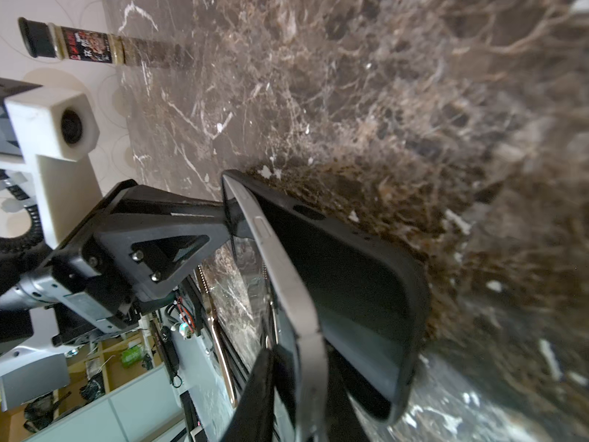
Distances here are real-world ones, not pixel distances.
Q: How far from the spot at pixel (491, 338) is the spot at pixel (509, 258)? Answer in a sentence.
A: Taking depth into account, the spot at pixel (509, 258) and the spot at pixel (491, 338) are 2.6 cm apart.
Q: Need the closer of the spot at pixel (423, 147) and the spot at pixel (282, 84) to the camera. Answer in a sentence.
A: In the comparison between the spot at pixel (423, 147) and the spot at pixel (282, 84), the closer to the camera is the spot at pixel (423, 147).
Q: distance the spot at pixel (282, 84) and the spot at pixel (359, 95)
Answer in a sentence.
A: The spot at pixel (282, 84) and the spot at pixel (359, 95) are 4.7 cm apart.
Q: Which is the more faraway one, the spot at pixel (509, 258) or the spot at pixel (50, 230)? Answer in a sentence.
A: Seen from the camera, of the spot at pixel (509, 258) and the spot at pixel (50, 230) the further one is the spot at pixel (50, 230).
Q: How far away does the spot at pixel (535, 304) sit from the point where this was shot? Answer in a sentence.
A: The depth of the spot at pixel (535, 304) is 6.6 cm.
Q: How far is the spot at pixel (491, 338) from where the picture was taken? Answer in a sentence.
A: The distance from the camera to the spot at pixel (491, 338) comes out to 7.6 cm.
Q: Guess how far the spot at pixel (359, 95) is from the lens. Answer in a sentence.
A: From where the picture was taken, the spot at pixel (359, 95) is about 9.1 cm away.
Q: In three-dimensional space, how far apart are the spot at pixel (535, 304) and the spot at pixel (423, 147)? Answer in a sentence.
A: The estimated distance from the spot at pixel (423, 147) to the spot at pixel (535, 304) is 5.0 cm.
